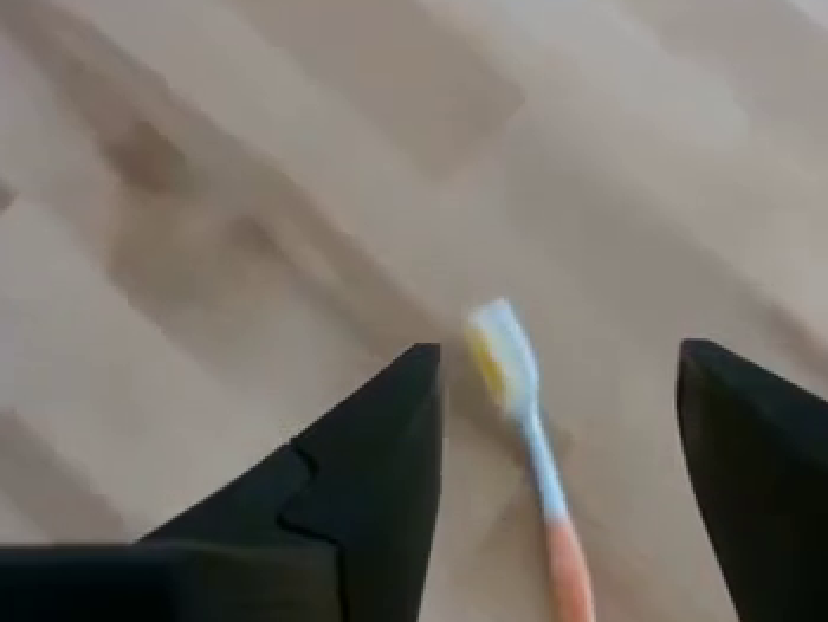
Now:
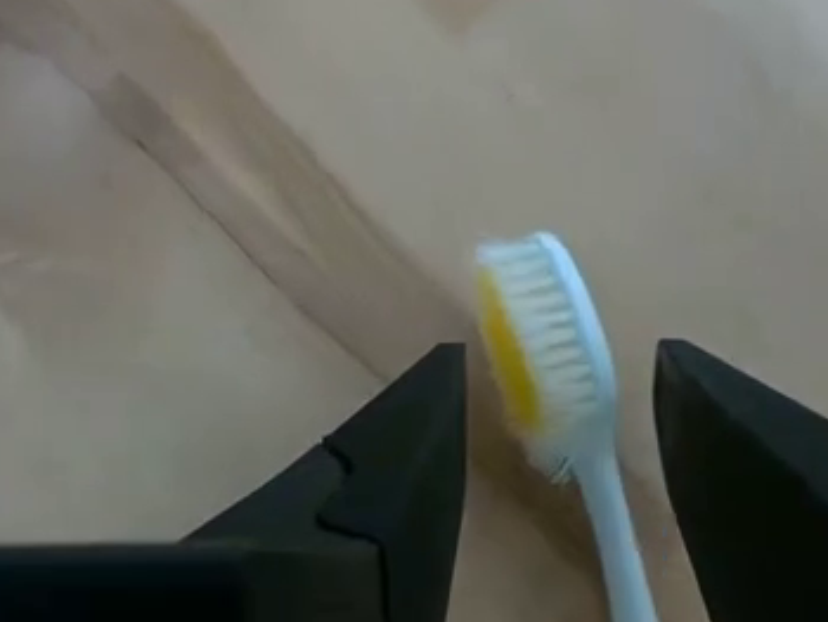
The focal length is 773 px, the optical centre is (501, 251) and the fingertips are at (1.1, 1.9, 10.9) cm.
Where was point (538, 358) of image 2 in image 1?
[501, 361]
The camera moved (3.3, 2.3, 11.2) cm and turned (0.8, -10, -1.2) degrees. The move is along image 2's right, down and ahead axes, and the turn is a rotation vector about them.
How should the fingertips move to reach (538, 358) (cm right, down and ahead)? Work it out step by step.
Match in image 1: (501, 361)
Lens distortion: small
Corrected for the turn = (501, 361) rotated by (-0.8, 10, 1.2) degrees = (635, 375)
Parallax in x = 635 - 538 = 97 px
Pixels from centre = 635 - 501 = 134 px
Depth = (focal length * move right - pixels from centre * move ahead) / parallax = (773 * 3.3 - 134 * 11.2) / 97 = (2550.9 - 1500.8) / 97 = 1050.1 / 97 = 10.8 cm
Right of the camera = (x - centre x) * depth / focal length = (538 - 501) * 10.8 / 773 = 0.5 cm
Down from the camera = (y - centre y) * depth / focal length = (358 - 251) * 10.8 / 773 = 1.5 cm
Offset = (right, down, depth) - fingertips = (0.5, 1.5, 10.8) - (1.1, 1.9, 10.9) = (-0.6, -0.4, -0.1) cm
If I closed now, would that point be between the fingertips? yes
